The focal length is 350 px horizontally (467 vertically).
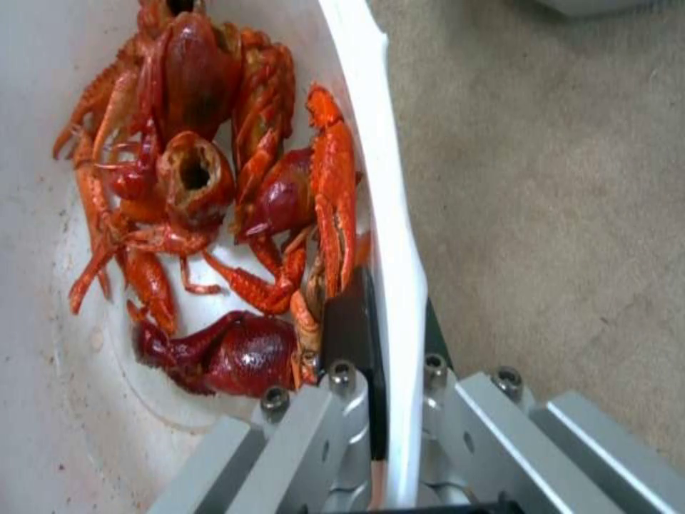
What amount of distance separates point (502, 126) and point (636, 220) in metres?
0.233

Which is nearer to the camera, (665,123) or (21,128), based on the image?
(21,128)

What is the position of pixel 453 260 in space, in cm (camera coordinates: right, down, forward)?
(21.3, 0.2, 66.4)

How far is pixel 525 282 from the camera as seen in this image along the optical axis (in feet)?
2.016

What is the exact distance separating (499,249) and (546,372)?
0.179m

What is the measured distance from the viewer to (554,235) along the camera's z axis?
59.3 centimetres

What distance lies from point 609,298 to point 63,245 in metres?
0.702

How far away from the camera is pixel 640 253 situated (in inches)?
21.52

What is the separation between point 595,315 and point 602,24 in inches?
13.87

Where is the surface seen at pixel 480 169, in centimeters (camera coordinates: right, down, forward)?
(25.5, -12.3, 63.8)

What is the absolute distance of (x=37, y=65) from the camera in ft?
0.573

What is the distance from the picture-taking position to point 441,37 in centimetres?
65.9

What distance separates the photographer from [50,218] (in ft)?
0.619

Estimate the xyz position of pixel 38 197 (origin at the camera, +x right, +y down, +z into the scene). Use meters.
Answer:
(-0.162, -0.025, 0.185)

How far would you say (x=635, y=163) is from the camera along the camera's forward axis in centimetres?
54.5

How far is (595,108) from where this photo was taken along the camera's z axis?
0.562 m

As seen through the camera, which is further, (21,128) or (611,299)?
(611,299)

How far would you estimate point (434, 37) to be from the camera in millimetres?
665

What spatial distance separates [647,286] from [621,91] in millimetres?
235

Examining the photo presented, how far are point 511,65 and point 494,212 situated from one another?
195mm

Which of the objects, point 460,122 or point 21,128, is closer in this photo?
point 21,128
